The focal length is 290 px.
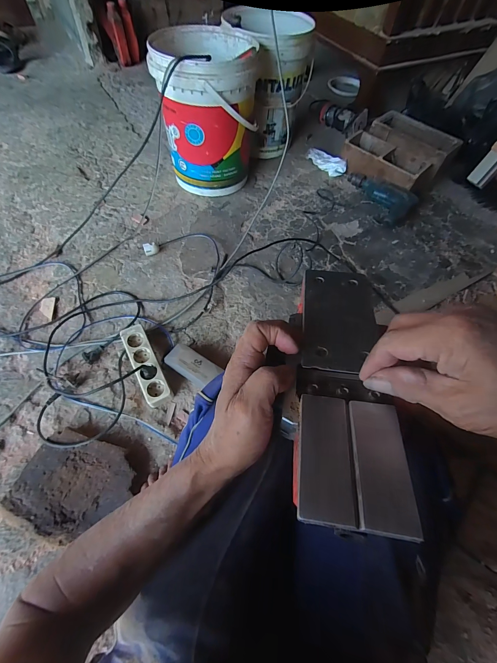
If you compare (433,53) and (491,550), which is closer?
(491,550)

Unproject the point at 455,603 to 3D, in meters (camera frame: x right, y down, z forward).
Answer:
(0.359, 0.471, 0.506)

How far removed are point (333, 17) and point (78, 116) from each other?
3.723ft

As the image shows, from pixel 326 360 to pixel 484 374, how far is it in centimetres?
11.9

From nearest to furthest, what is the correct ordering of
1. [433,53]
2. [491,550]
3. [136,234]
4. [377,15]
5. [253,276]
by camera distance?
1. [491,550]
2. [253,276]
3. [136,234]
4. [377,15]
5. [433,53]

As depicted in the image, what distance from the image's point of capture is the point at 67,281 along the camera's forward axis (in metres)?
0.846

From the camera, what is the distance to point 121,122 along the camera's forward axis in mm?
1295

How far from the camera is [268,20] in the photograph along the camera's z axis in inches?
33.56

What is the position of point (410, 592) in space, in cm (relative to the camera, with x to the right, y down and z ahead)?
(15.2, 24.5, 27.5)

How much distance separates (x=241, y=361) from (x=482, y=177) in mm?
1279

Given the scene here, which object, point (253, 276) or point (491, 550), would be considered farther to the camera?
point (253, 276)

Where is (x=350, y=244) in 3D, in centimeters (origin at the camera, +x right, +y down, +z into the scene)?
(33.0, -28.1, 94.1)

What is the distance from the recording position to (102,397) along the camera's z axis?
26.70 inches

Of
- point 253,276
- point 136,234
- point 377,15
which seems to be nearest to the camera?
point 253,276

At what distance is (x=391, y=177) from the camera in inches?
40.05

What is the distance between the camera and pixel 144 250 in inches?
35.36

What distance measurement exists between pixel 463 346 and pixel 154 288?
0.780m

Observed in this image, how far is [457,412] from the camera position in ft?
0.592

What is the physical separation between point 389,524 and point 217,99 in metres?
0.963

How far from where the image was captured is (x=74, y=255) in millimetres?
896

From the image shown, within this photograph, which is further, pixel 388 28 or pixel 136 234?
pixel 388 28

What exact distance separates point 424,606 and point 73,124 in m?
1.773

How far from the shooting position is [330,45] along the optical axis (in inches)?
48.33
